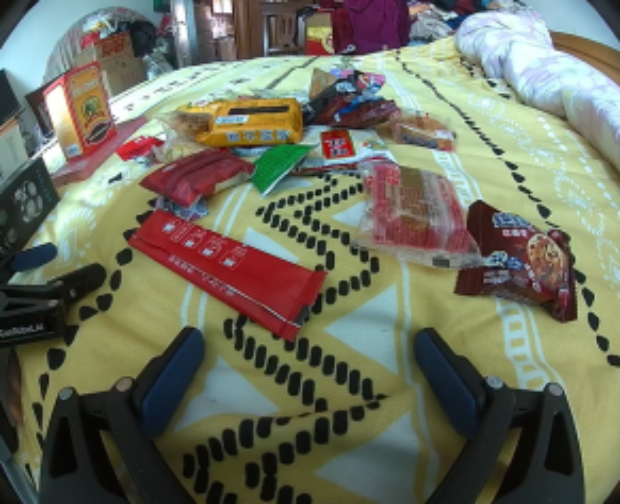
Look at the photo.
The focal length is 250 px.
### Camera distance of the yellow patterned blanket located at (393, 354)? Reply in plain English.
Roughly 94 mm.

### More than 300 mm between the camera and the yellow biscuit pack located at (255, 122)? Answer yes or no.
no

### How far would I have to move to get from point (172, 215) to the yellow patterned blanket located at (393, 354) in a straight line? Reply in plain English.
Roughly 151 mm in a straight line.

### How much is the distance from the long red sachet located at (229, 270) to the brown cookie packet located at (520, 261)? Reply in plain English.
roughly 155 mm

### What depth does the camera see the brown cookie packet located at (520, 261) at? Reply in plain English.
Maybe 101 mm.

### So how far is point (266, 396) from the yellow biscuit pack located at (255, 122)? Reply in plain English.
Estimated: 205 mm.

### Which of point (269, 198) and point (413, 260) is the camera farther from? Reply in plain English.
Point (269, 198) is the farther one.

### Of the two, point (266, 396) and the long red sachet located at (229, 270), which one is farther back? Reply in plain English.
The long red sachet located at (229, 270), it's more distant.

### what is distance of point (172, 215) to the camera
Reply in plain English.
It's roughly 146 mm from the lens.

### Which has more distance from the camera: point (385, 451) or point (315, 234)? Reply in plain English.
It would be point (315, 234).

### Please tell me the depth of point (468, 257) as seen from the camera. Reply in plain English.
It's 111 mm away.

